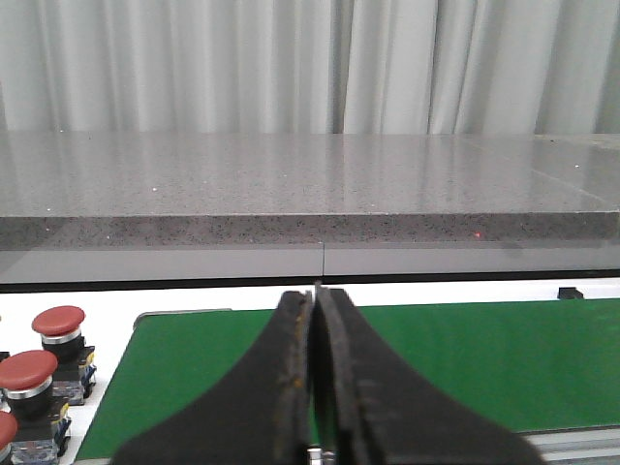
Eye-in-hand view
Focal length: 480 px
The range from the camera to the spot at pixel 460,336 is 14.8 inches.
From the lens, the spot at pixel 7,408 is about 15.2 inches away.
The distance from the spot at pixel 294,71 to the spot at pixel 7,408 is 33.6 inches.
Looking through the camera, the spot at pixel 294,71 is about 41.9 inches away.
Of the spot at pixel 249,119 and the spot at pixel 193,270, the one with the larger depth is the spot at pixel 249,119.
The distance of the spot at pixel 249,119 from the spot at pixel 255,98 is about 2.0 inches.
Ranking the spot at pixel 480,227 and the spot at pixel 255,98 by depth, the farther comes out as the spot at pixel 255,98.
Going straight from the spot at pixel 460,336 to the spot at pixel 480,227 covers 10.1 inches.
